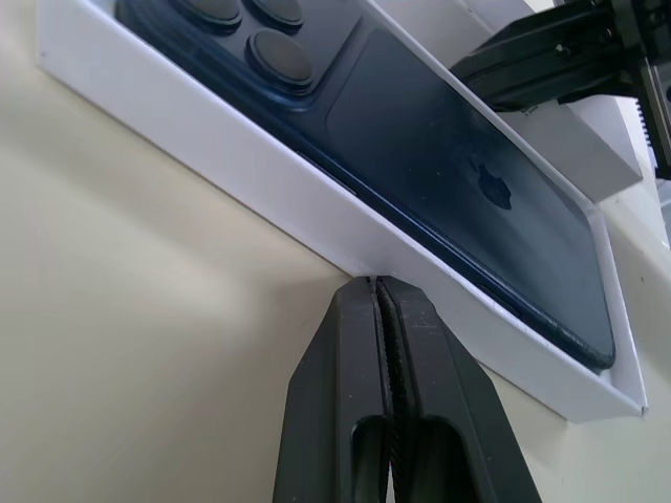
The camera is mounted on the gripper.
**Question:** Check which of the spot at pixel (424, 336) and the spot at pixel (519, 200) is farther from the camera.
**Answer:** The spot at pixel (519, 200)

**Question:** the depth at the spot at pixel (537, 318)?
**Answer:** 10.5 cm

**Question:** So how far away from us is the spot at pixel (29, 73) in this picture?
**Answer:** 8.3 cm

